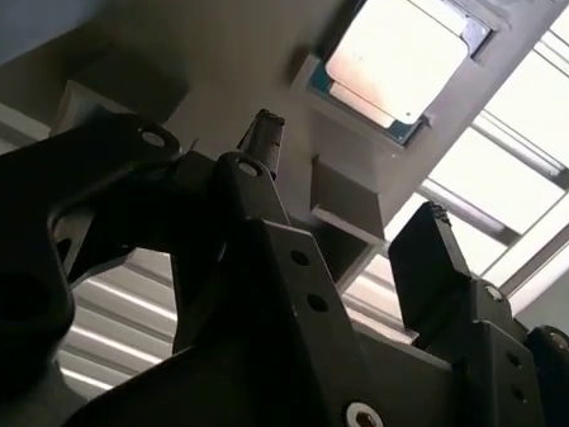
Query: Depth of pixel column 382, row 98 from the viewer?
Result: That's 18.7 centimeters.
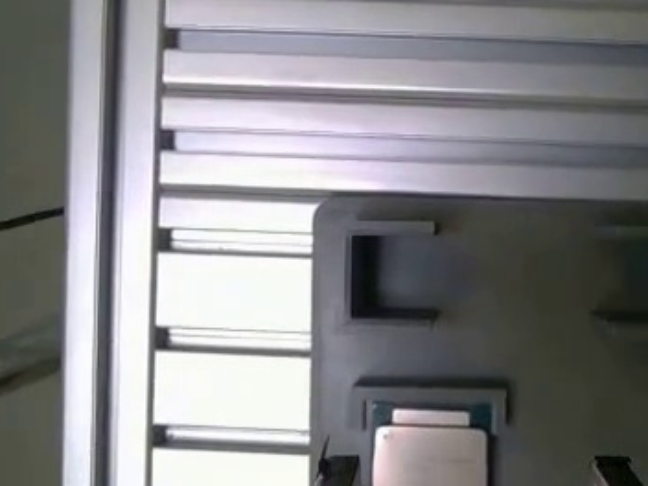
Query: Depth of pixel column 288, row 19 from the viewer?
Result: That's 29.2 centimeters.
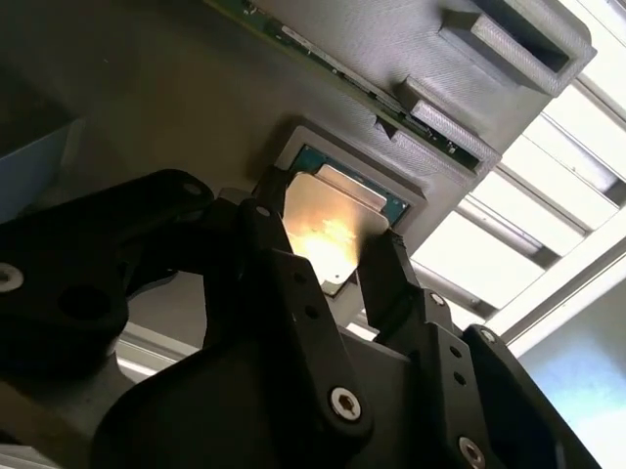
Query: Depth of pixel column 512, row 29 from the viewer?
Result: That's 11.3 centimeters.
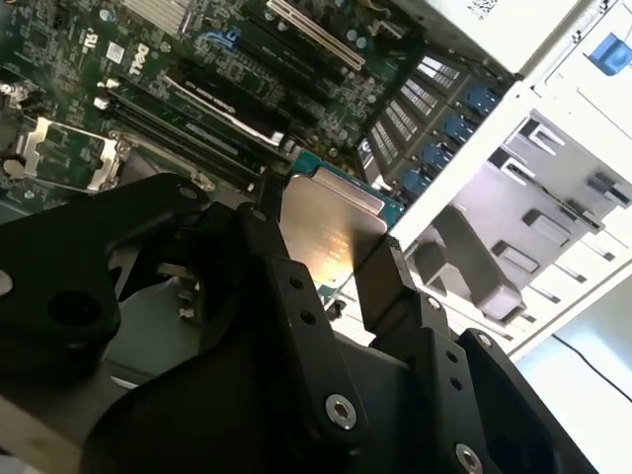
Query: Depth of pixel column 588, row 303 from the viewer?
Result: That's 49.8 centimeters.
